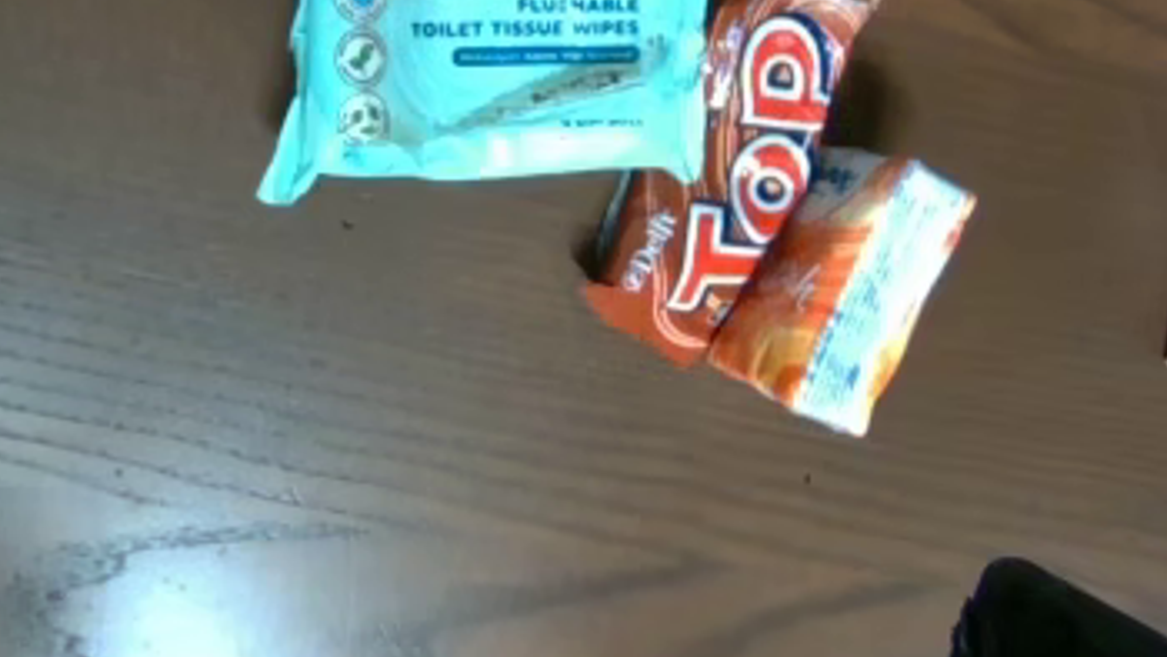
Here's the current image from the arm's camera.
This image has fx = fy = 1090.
### Say the orange Top bar is blown leftward. Does it drift toward the edge or the middle of the image?
the middle

### Turn this picture upside down. Is the teal wipes pack then on the right or left of the small orange packet at pixel [845, 285]?
right

### Making a two-panel strip of the orange Top bar and the teal wipes pack arranged as they are in the photo, which panel goes on the left, the teal wipes pack or the orange Top bar?
the teal wipes pack

